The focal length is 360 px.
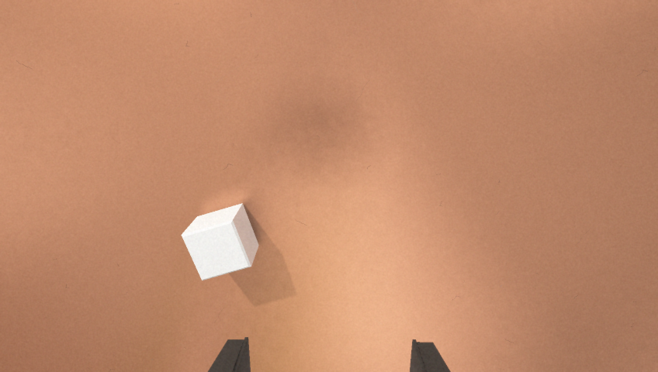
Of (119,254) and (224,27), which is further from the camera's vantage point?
(119,254)

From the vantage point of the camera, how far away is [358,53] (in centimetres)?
22.1

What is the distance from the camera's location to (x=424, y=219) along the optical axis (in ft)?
0.83

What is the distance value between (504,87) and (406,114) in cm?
6.5

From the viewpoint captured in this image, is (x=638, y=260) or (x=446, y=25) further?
(x=638, y=260)

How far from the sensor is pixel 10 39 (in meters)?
0.21

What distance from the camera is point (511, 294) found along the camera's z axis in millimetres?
275

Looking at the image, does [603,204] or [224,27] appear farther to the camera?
[603,204]

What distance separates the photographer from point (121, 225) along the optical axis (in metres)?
0.25

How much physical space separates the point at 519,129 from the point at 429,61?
0.08 meters

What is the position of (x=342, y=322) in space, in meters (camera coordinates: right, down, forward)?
(0.010, 0.106, 0.277)

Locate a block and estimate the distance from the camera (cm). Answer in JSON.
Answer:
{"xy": [221, 242], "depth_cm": 21.8}

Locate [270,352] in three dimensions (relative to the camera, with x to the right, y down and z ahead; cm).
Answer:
(-4.6, 13.1, 28.2)

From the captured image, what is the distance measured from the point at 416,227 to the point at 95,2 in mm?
245

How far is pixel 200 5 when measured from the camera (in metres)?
0.21

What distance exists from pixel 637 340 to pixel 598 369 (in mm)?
38

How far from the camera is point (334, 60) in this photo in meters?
0.22

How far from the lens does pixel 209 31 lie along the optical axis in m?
0.21
